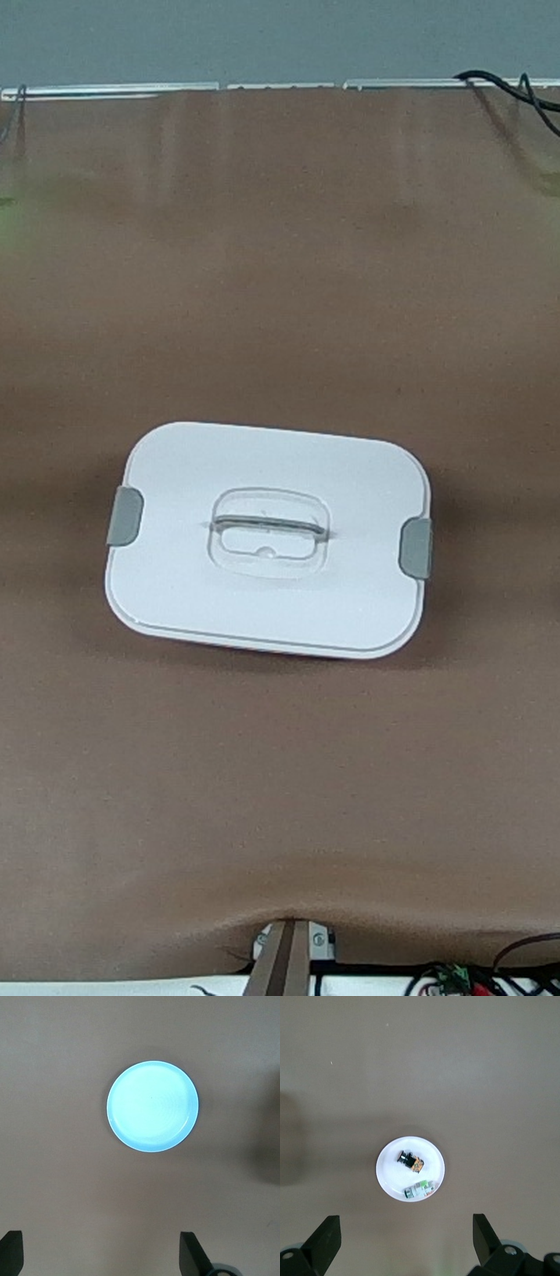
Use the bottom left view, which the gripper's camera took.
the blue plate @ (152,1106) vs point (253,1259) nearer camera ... The blue plate @ (152,1106).
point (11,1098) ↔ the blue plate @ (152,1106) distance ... 297 millimeters.
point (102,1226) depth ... 625 millimeters.
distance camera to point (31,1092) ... 547 millimeters.
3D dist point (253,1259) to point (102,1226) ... 379 millimeters.
